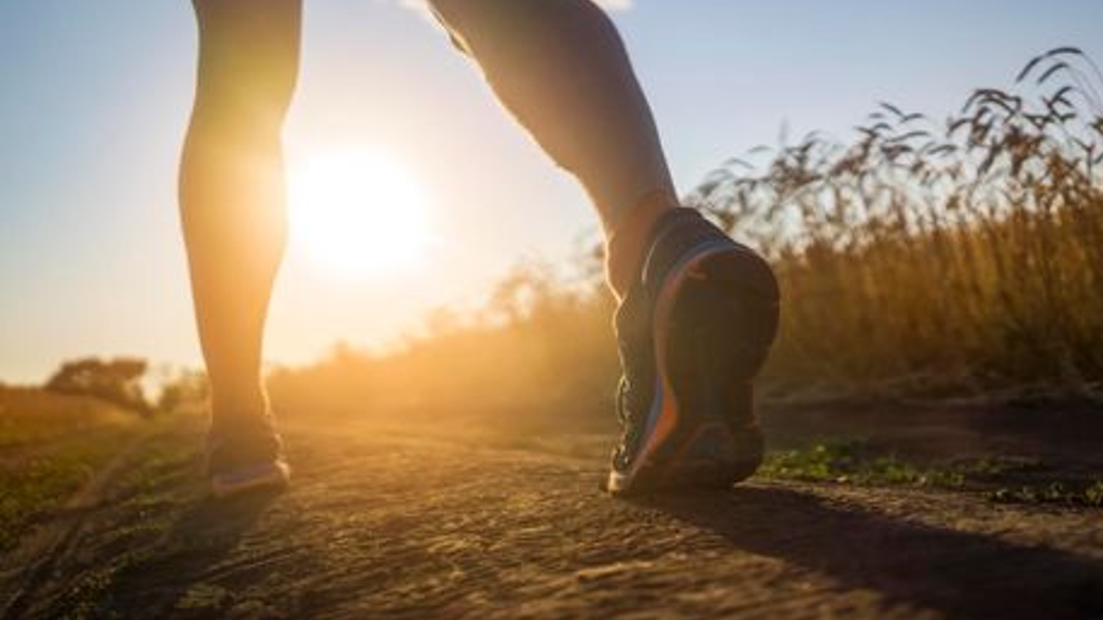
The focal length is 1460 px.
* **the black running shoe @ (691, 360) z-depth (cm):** 121
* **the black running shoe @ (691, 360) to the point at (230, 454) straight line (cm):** 62
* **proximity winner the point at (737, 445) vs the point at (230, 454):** point at (737, 445)
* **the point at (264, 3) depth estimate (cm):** 149
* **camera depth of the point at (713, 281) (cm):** 118
